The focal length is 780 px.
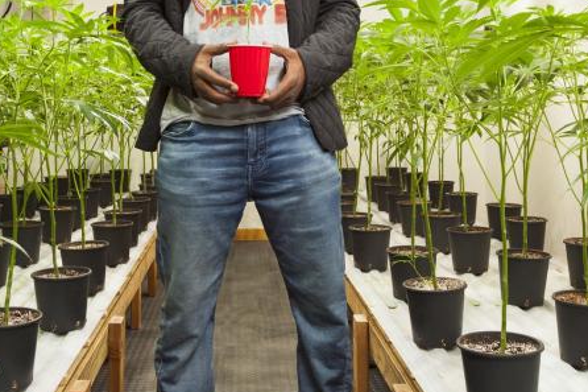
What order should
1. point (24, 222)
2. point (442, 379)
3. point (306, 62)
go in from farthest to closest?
point (24, 222) > point (442, 379) > point (306, 62)

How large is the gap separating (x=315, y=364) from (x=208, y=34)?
27.2 inches

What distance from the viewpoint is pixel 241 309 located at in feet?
12.1

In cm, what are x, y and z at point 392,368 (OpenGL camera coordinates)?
(24, -43, -202)

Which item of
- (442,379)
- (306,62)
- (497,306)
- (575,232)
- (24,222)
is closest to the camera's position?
(306,62)

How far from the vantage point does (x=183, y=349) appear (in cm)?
157

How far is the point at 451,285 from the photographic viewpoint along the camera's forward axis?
6.77ft

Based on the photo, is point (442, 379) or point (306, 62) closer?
point (306, 62)

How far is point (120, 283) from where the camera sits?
2.74 m

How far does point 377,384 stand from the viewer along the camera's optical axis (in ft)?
8.90

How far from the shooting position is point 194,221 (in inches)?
59.9

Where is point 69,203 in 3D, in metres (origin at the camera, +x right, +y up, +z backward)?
(-1.07, -0.03, -3.68)

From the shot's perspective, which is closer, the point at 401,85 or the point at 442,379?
the point at 442,379

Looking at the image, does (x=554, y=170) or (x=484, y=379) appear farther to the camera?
(x=554, y=170)

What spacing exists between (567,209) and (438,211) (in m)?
1.62

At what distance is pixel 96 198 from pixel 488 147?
3.37 meters

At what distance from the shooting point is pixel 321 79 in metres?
1.49

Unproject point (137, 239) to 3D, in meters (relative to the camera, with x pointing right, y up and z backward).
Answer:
(-0.74, -0.20, -3.70)

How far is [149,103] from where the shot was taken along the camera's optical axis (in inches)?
63.2

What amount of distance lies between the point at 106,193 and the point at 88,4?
240 cm

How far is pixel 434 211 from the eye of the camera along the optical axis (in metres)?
3.57

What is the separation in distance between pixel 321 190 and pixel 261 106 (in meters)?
0.21

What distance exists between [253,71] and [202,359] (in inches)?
23.8
